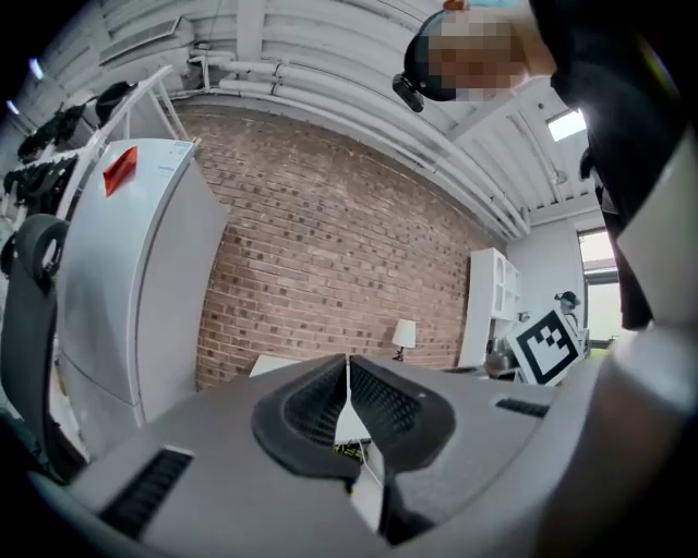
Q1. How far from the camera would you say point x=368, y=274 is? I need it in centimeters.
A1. Looks like 114.5 centimeters.

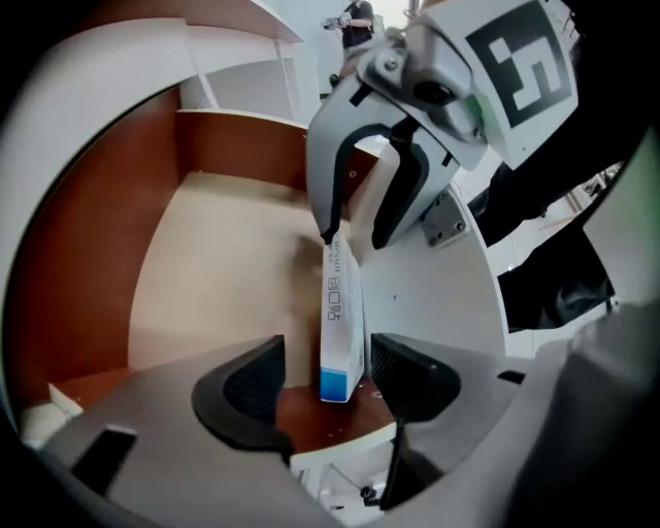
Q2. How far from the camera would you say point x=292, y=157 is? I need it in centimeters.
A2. Looks like 20.0 centimeters.

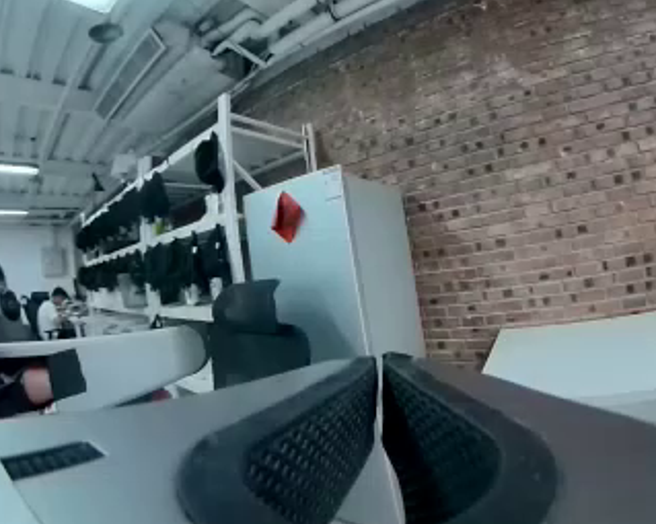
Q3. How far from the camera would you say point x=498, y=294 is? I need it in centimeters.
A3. Looks like 129.3 centimeters.

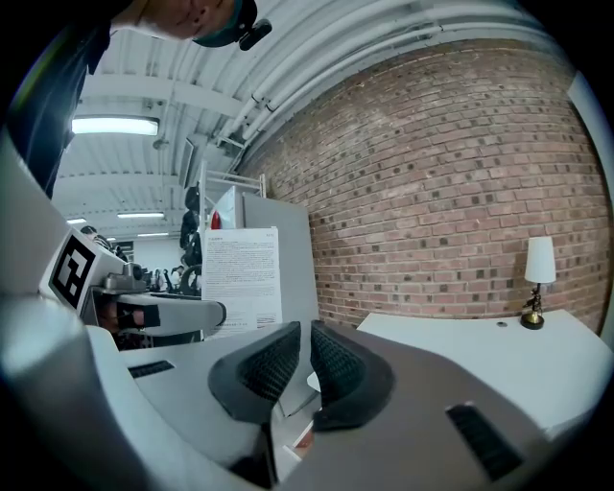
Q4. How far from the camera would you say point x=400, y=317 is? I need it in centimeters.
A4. Looks like 68.9 centimeters.

